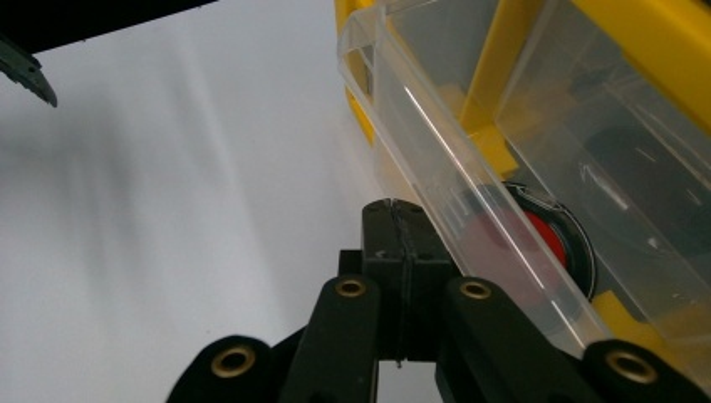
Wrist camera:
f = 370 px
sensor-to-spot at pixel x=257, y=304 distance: 26.3cm.
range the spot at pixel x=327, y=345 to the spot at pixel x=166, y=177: 30.2cm.
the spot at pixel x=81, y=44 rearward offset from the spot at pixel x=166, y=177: 7.4cm.
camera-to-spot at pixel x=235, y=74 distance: 36.5cm.
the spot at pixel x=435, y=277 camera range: 8.2cm.
